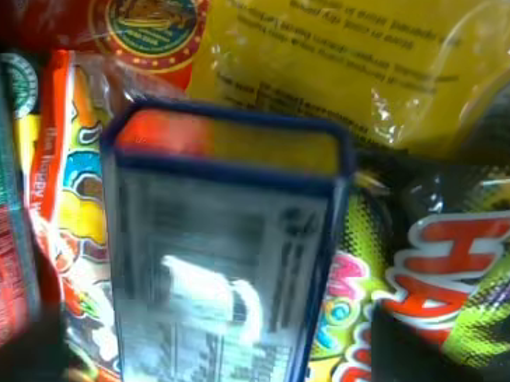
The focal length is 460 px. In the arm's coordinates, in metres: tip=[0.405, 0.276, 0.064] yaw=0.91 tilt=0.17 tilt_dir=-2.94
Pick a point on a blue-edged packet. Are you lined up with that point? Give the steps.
Blue-edged packet: pixel (215, 267)
Spot straight below the gripper: (209, 335)
Offset right in the picture ≈ 0.003 m
Offset up in the picture ≈ 0.025 m
Picture right, in the arm's axes = (cos(yaw), sin(yaw)) = (cos(0.91), sin(0.91)) = (0.614, 0.790)
Picture up, in the arm's axes = (-sin(yaw), cos(yaw)) = (-0.790, 0.614)
Move = offset right × picture right + offset up × picture up = 0.003 × (0.614, 0.790) + 0.025 × (-0.790, 0.614) = (-0.018, 0.018) m
Target = tip + move = (0.405, 0.276) + (-0.018, 0.018) = (0.387, 0.294) m
Length of the move = √((-0.018)² + 0.018²) = 0.025 m
Lined up (within 0.02 m)? 0.025 ≥ 0.02, so no
